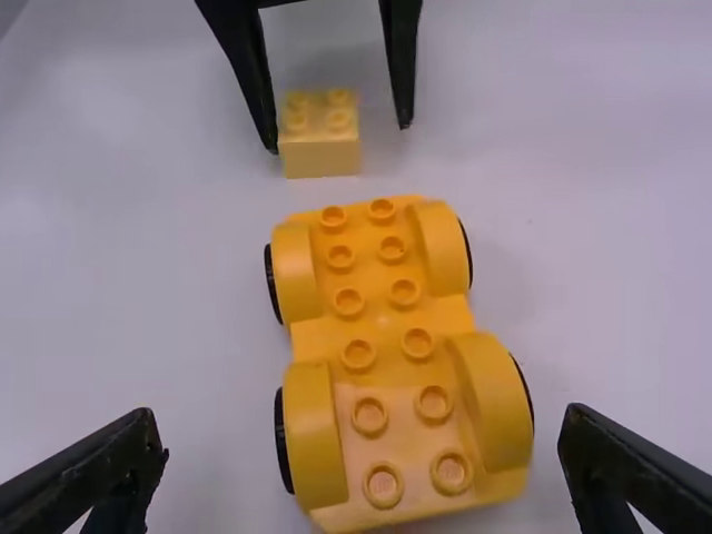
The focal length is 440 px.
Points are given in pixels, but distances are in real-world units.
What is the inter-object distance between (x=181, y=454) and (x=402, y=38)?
15.7 cm

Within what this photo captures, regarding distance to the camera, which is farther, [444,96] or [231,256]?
[444,96]

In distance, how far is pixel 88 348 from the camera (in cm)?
14.7

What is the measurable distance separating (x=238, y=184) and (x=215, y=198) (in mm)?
12

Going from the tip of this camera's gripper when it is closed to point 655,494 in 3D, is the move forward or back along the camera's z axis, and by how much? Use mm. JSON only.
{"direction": "back", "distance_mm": 30}

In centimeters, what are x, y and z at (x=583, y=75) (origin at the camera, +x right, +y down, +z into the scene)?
(11.4, -10.0, 21.8)

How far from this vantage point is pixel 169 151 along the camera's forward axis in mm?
201

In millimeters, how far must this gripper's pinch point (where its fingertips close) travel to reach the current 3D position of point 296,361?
31

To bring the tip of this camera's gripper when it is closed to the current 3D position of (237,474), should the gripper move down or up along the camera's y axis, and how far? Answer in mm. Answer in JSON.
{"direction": "down", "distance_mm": 22}

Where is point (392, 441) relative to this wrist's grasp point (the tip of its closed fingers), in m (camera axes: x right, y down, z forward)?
(0.008, 0.005, 0.009)

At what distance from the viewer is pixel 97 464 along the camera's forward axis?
0.074 metres

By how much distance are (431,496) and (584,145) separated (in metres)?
0.163

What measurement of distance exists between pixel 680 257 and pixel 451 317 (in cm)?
9.7

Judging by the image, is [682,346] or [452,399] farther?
[682,346]

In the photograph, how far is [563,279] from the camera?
152 millimetres

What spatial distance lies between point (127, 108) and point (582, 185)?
220mm

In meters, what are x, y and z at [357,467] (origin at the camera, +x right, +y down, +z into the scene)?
(0.000, 0.045, 0.101)

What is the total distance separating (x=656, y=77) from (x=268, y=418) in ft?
0.786

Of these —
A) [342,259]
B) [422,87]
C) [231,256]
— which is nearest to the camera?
[342,259]

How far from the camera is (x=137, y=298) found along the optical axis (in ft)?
0.515

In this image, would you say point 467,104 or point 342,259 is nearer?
point 342,259

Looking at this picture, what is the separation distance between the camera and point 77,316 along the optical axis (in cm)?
15.4

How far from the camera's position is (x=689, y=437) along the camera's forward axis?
0.122 meters

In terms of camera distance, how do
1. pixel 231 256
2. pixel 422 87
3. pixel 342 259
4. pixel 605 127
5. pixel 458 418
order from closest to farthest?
pixel 458 418 → pixel 342 259 → pixel 231 256 → pixel 605 127 → pixel 422 87

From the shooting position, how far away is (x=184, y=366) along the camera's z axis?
14.1cm

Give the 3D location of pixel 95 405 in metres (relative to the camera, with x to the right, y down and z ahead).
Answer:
(-0.082, 0.042, 0.136)

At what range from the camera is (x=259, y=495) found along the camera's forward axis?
11.9 cm
